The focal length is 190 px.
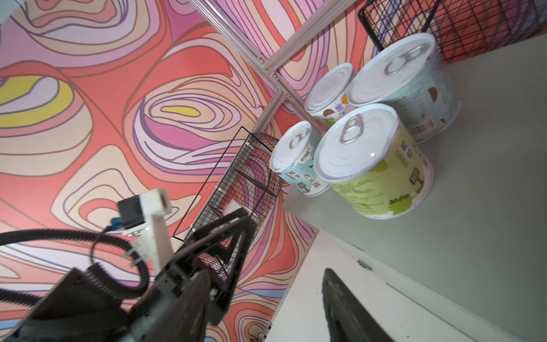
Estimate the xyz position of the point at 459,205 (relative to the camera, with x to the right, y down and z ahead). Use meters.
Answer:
(0.139, 0.023, 0.134)

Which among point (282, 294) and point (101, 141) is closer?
point (101, 141)

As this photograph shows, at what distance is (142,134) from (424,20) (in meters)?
0.638

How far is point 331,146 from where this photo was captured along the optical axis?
185 mm

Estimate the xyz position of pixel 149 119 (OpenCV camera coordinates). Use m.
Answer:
(-0.300, -0.128, 0.513)

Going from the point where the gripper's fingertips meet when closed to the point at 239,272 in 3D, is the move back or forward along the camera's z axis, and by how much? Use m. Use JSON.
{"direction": "forward", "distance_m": 0.089}

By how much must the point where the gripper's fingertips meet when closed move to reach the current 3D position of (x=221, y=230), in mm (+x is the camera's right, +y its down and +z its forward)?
(-39, 4, 93)

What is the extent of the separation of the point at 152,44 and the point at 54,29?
0.630 feet

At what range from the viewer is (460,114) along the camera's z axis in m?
0.167

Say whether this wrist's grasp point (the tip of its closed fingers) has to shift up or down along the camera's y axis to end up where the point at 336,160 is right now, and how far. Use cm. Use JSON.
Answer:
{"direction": "up", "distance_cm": 5.9}

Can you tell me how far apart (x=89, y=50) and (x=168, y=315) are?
0.626 metres

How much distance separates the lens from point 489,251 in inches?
4.43

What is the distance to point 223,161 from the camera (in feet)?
1.967

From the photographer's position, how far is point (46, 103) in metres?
0.430

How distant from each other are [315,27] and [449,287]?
450 millimetres

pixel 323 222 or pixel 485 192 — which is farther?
pixel 323 222

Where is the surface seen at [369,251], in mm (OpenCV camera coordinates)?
(93, 65, 165)

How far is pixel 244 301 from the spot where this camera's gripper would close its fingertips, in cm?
68.5

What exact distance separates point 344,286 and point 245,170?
1.786 feet

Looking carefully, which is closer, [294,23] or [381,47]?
[381,47]

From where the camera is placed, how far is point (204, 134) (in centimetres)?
57.2

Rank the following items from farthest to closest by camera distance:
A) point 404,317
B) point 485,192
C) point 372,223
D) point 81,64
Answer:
point 81,64, point 404,317, point 372,223, point 485,192

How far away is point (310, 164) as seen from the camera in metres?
0.228

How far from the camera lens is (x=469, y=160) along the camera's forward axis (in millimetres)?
144

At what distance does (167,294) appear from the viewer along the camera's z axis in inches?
7.01

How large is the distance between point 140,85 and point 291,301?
0.743 m

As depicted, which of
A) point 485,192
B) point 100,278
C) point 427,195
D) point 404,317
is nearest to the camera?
point 485,192
